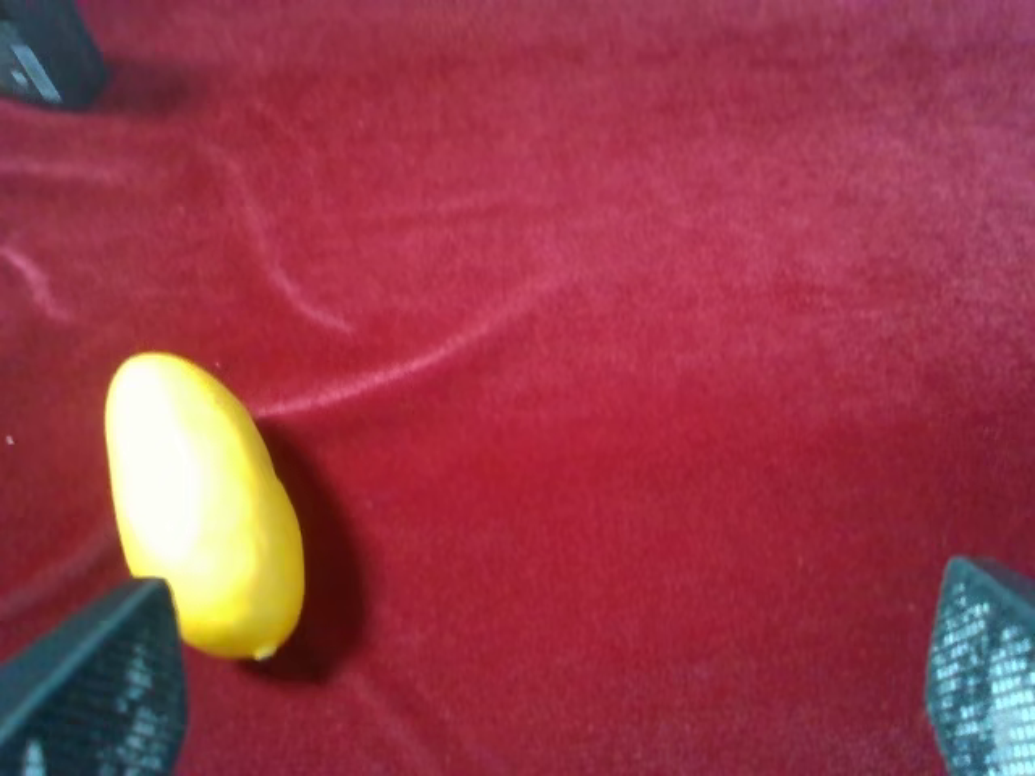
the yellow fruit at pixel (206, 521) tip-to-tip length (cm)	12.1
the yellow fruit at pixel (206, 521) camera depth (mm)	330
